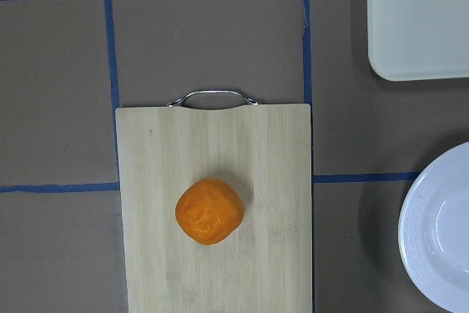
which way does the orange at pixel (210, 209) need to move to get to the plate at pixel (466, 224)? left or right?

right

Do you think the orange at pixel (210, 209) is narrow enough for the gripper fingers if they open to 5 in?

Yes

